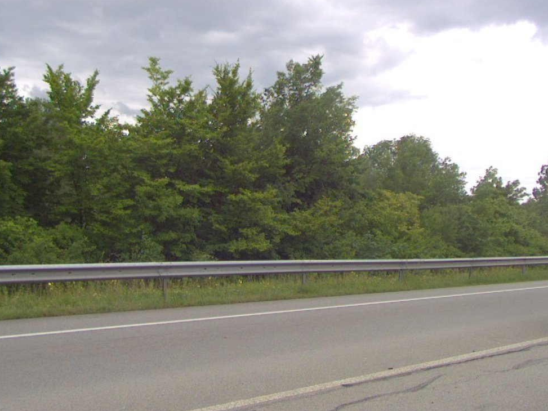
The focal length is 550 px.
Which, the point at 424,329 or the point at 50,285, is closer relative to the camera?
the point at 424,329

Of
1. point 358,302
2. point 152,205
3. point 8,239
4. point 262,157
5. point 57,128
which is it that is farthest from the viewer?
point 262,157

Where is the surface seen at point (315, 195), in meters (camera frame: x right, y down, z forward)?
(1.77, -0.39, 24.62)

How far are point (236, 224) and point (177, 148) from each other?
120 inches

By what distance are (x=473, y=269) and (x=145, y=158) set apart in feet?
42.6

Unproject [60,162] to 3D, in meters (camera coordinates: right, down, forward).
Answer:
(-6.38, -1.24, 16.04)

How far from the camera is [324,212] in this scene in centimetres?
1998

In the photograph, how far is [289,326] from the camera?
8356 mm

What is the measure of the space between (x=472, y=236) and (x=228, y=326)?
72.1 ft

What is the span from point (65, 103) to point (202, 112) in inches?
177

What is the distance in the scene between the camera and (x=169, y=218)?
1688cm

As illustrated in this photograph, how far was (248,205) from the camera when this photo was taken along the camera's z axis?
18193mm

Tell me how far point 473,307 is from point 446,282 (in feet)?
17.4

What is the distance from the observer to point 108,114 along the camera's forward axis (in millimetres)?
18186

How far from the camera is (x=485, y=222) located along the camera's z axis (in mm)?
27347

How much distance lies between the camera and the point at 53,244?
1656 centimetres

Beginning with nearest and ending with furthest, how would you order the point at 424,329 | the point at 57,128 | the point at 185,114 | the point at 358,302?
the point at 424,329 < the point at 358,302 < the point at 57,128 < the point at 185,114

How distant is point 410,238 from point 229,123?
9.53m

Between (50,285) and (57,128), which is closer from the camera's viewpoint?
(50,285)

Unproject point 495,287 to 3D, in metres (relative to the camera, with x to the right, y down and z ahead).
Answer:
(5.94, 2.16, 15.68)

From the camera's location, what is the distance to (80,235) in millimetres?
14082

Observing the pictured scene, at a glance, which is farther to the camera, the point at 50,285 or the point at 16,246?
the point at 16,246

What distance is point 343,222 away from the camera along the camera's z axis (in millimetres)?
24868
